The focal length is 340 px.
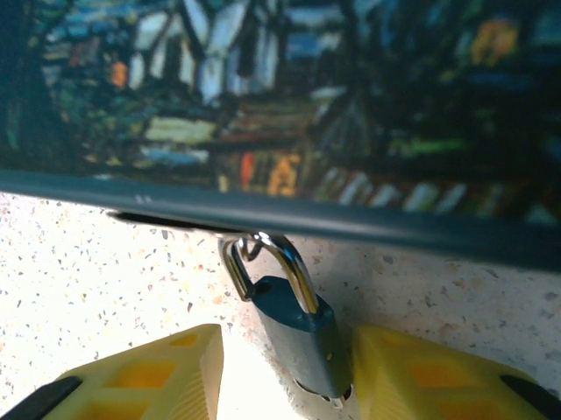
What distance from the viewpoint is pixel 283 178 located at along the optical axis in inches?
1.11

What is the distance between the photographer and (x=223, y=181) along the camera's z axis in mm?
31

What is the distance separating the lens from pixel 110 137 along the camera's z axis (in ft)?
0.12

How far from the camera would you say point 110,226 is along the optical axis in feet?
0.47

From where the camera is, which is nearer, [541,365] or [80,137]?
[80,137]

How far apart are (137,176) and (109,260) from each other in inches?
4.83

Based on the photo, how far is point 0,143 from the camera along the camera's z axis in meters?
0.05

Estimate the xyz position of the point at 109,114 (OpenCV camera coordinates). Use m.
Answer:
(-0.019, -0.011, 0.038)

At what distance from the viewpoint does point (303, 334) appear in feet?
0.23

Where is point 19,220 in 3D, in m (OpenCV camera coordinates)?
(-0.132, 0.003, 0.171)

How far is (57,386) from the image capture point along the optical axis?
0.203ft

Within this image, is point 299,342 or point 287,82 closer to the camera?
point 287,82

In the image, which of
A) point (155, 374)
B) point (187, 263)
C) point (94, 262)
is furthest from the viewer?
point (94, 262)

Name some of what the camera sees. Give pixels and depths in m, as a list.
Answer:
- padlock (302, 336): 0.072 m

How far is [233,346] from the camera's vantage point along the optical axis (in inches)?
4.47

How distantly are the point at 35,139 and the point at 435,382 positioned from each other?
84mm

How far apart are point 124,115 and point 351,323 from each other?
0.272 ft

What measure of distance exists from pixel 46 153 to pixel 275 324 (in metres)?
0.05
